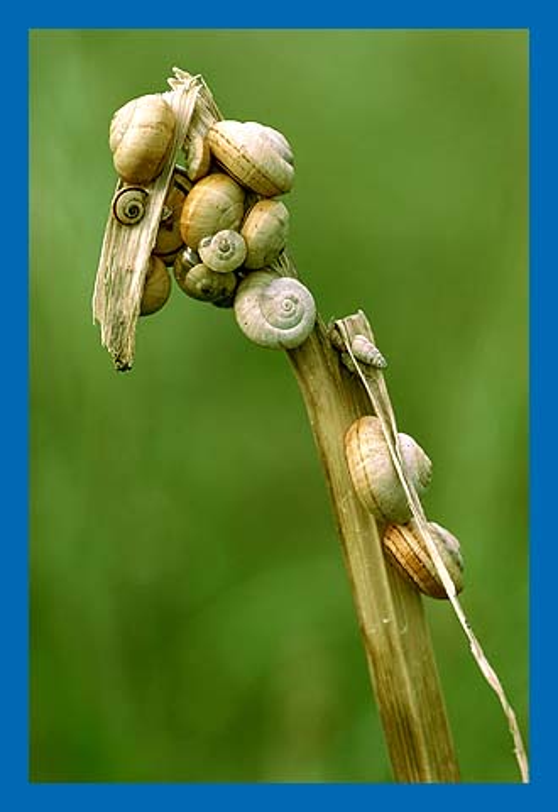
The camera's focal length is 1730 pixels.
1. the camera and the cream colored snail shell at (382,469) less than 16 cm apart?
nope
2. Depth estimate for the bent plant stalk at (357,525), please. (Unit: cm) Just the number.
26.8
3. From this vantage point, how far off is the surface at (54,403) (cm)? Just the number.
36.8
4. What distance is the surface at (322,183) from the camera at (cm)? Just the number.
39.4
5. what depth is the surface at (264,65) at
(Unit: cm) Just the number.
38.9
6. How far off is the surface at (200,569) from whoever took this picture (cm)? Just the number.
37.1
